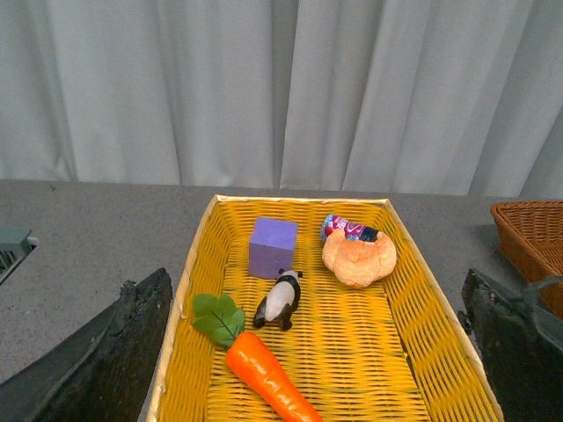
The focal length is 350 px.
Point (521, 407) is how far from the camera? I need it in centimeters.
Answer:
7.8 cm or so.
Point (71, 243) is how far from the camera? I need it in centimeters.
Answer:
54.6 cm or so.
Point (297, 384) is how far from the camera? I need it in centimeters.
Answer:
36.1 cm or so.
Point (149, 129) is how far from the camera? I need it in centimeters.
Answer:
63.6 cm or so.
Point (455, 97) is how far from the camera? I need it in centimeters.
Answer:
61.9 cm or so.
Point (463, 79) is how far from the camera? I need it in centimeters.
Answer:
60.2 cm or so.
